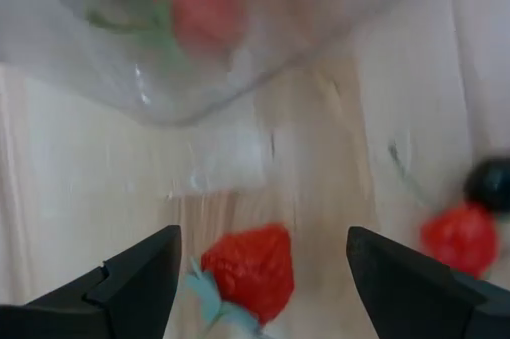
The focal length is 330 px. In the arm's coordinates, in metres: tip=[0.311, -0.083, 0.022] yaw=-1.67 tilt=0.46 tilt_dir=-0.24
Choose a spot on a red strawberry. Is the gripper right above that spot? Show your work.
Red strawberry: pixel (248, 275)
Where the gripper would land: (264, 239)
Error right in the picture ≈ -0.006 m
Error up in the picture ≈ -0.012 m
Picture right, in the arm's axes = (cos(yaw), sin(yaw)) = (cos(-1.67), sin(-1.67)) = (-0.099, -0.995)
Picture up, in the arm's axes = (-sin(yaw), cos(yaw)) = (0.995, -0.099)
Move = error right × picture right + error up × picture up = -0.006 × (-0.099, -0.995) + (-0.012) × (0.995, -0.099) = (-0.011, 0.007) m
Target = tip + move = (0.311, -0.083) + (-0.011, 0.007) = (0.300, -0.076) m
Distance to move = √((-0.011)² + 0.007²) = 0.013 m
Lined up (within 0.02 m)? 0.013 < 0.02, so yes
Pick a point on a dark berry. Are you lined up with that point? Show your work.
Dark berry: pixel (504, 185)
Where the gripper would land: (264, 239)
Error right in the picture ≈ 0.086 m
Error up in the picture ≈ 0.019 m
Picture right, in the arm's axes = (cos(yaw), sin(yaw)) = (cos(-1.67), sin(-1.67)) = (-0.099, -0.995)
Picture up, in the arm's axes = (-sin(yaw), cos(yaw)) = (0.995, -0.099)
Move = error right × picture right + error up × picture up = 0.086 × (-0.099, -0.995) + 0.019 × (0.995, -0.099) = (0.010, -0.087) m
Target = tip + move = (0.311, -0.083) + (0.010, -0.087) = (0.321, -0.170) m
Distance to move = √(0.010² + (-0.087)²) = 0.088 m
Lined up (within 0.02 m)? 0.088 ≥ 0.02, so no
